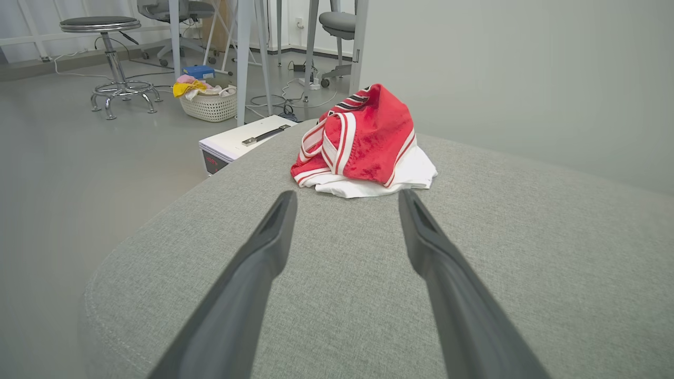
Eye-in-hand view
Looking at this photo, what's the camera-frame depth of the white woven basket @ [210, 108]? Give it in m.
1.25
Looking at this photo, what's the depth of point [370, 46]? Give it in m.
0.69
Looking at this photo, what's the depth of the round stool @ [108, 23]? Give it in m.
1.11
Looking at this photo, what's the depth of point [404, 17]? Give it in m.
0.62
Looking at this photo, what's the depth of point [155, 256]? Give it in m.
0.25
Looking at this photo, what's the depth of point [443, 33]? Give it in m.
0.60
